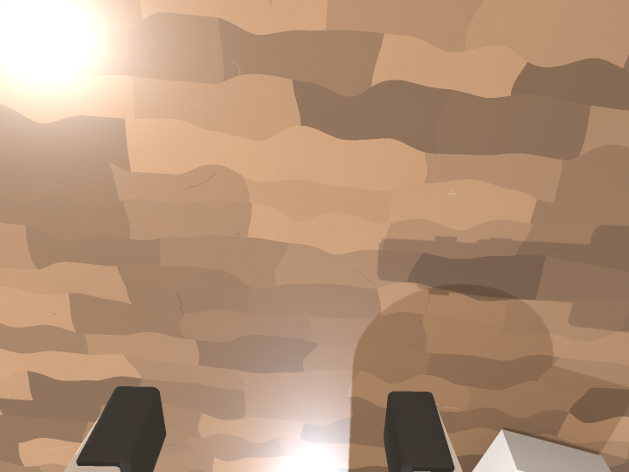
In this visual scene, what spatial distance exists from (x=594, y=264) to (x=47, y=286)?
0.201 m

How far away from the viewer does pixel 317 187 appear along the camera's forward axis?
6.30 inches

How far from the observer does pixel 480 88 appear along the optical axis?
0.471ft

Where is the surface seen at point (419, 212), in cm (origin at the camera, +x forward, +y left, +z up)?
(16.2, -3.6, 0.8)

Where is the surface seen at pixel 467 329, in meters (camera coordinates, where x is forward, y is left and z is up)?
(0.183, -0.059, -0.036)

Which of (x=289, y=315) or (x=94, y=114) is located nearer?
(x=94, y=114)

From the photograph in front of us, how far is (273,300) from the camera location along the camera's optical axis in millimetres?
181

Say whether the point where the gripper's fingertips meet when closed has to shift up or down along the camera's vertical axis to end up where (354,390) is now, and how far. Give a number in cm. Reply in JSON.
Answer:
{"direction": "down", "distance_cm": 2.7}

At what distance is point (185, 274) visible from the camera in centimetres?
17.8

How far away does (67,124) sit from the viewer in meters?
0.154

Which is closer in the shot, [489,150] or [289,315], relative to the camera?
[489,150]

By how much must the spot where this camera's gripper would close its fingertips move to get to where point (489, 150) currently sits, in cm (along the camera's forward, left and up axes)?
(5.1, -6.4, 6.5)

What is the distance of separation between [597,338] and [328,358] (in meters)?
0.103

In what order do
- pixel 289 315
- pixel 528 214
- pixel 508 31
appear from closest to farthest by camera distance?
1. pixel 508 31
2. pixel 528 214
3. pixel 289 315

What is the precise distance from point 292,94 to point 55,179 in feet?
0.283

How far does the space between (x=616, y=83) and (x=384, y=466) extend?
0.179 m

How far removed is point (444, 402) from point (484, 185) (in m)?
0.097

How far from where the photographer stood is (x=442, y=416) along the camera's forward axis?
8.04 inches

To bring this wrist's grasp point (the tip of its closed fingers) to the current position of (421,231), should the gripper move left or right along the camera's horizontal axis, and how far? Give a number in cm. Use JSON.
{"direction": "right", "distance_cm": 4.6}

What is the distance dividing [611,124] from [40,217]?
0.192m

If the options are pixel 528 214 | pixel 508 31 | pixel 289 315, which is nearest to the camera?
pixel 508 31

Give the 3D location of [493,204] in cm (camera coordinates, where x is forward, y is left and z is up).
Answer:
(16.0, -6.0, 1.0)

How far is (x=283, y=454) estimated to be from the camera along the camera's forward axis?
21.9 centimetres

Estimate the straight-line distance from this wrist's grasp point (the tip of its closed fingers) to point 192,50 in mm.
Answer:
105

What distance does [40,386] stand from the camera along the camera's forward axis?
20.7 cm

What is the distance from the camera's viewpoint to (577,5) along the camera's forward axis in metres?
0.132
